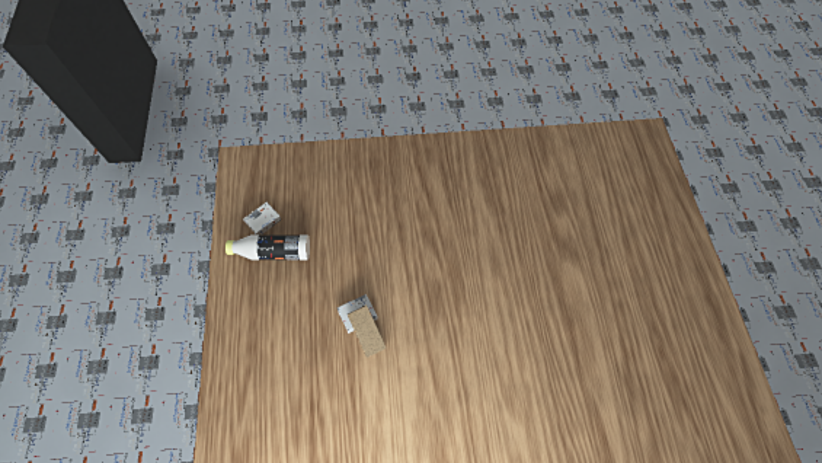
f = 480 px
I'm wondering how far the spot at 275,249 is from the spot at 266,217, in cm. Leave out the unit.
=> 9.9
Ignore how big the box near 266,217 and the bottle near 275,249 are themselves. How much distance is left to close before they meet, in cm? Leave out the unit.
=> 1.0
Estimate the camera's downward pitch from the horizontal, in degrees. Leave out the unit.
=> 63
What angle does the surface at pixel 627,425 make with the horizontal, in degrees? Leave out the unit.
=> 0
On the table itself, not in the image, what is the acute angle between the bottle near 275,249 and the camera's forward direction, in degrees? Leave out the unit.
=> 84
